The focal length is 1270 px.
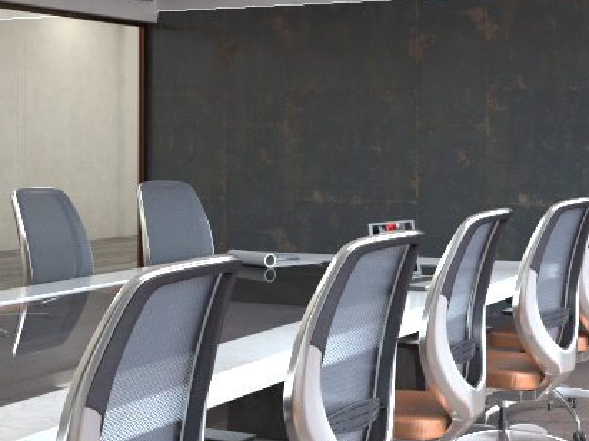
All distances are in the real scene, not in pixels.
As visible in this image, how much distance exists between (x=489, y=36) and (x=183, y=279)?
7637 millimetres

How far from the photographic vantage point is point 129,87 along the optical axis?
36.7 feet

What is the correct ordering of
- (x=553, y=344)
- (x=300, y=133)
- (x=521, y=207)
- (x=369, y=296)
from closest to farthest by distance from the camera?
(x=369, y=296)
(x=553, y=344)
(x=521, y=207)
(x=300, y=133)

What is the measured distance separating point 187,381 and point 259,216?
7.96m

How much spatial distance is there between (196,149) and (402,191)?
6.50 ft

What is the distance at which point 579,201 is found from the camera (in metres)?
5.02

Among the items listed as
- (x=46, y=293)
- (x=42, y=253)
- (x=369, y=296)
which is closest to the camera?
(x=369, y=296)

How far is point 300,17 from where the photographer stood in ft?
34.8

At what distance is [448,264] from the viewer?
421 cm

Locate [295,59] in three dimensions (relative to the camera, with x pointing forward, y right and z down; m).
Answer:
(10.67, 0.00, -1.36)

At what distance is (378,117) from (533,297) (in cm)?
544

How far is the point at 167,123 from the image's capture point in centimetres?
1130

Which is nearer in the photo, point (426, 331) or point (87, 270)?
point (426, 331)

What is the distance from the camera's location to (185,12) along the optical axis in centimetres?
1115

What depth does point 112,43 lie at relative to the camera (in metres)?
10.9

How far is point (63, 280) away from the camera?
605cm

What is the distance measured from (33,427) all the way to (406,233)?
103 cm

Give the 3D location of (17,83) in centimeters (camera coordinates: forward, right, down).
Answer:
(990, -212, -106)

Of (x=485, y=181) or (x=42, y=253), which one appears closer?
(x=42, y=253)

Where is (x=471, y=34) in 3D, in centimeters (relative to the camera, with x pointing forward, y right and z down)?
(993, 140, -147)

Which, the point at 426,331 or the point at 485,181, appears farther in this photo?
the point at 485,181

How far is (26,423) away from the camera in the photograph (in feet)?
10.0

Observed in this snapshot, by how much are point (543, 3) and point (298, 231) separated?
2832 millimetres
